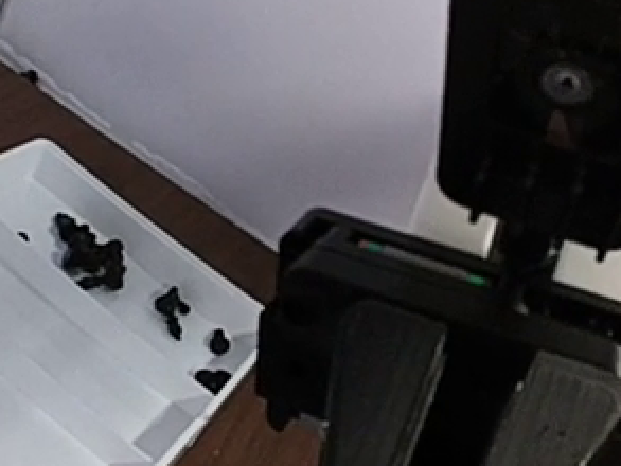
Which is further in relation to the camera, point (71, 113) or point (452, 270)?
point (71, 113)

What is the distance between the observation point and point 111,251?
22.46 inches

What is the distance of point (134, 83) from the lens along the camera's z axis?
30.07 inches

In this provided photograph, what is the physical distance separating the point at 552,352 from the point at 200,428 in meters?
0.402

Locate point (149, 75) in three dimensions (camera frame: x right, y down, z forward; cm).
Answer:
(-17.6, -17.1, 75.4)

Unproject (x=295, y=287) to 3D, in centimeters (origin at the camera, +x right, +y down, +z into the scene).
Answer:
(-0.3, 1.1, 14.4)

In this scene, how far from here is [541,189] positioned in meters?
0.109

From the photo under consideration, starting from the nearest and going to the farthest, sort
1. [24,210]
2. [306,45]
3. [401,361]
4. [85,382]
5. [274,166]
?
[401,361] → [85,382] → [24,210] → [306,45] → [274,166]

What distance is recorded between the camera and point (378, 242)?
6.19 inches

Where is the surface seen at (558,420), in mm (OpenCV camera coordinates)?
(42, 32, 115)

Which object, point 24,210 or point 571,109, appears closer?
point 571,109

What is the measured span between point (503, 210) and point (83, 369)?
0.423 m

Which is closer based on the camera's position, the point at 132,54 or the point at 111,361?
the point at 111,361

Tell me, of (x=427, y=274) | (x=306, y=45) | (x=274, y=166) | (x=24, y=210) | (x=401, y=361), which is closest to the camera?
(x=401, y=361)

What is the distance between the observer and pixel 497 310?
136mm

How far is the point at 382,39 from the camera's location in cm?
66.2

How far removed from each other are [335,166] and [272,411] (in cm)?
55.9

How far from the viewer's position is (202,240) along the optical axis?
679mm

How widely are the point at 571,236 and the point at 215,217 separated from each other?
62.3cm

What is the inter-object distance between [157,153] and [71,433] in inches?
16.27

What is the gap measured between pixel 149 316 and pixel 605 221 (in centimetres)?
48.5

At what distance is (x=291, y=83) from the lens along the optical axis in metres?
0.707

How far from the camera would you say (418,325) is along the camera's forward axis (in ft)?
0.428
